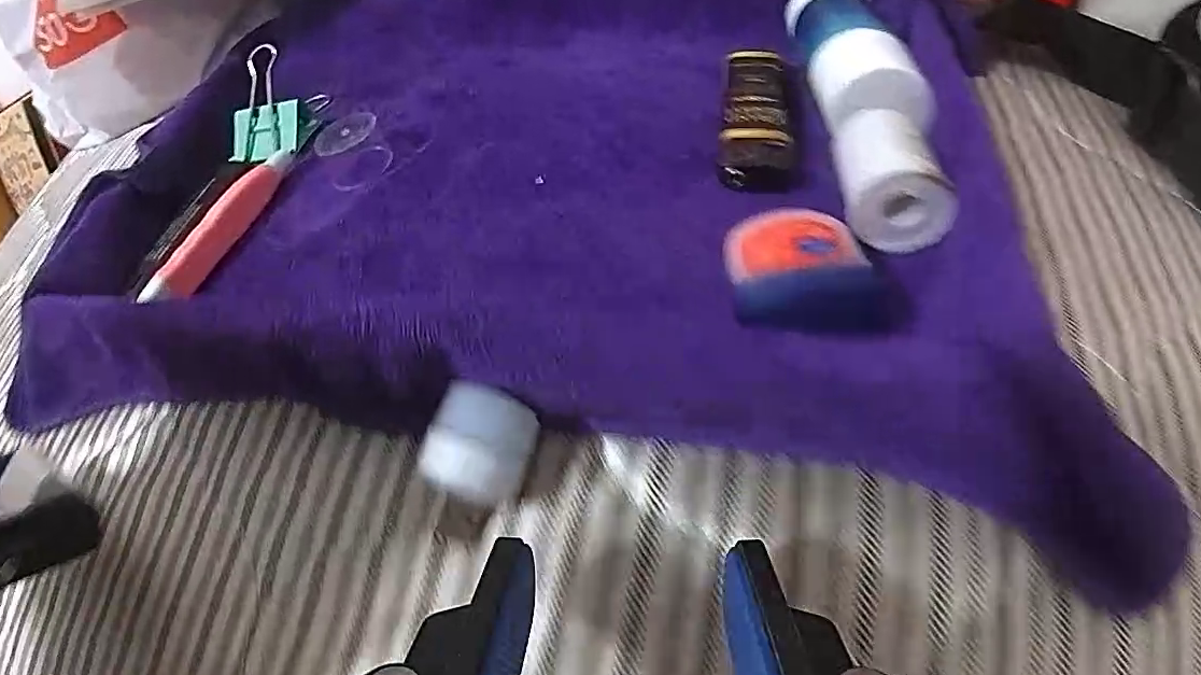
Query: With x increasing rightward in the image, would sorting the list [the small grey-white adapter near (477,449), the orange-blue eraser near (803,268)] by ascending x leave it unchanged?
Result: yes
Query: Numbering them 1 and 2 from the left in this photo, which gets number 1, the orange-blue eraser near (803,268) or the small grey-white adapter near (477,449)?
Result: the small grey-white adapter
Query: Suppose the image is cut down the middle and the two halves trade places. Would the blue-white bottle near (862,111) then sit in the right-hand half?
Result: no
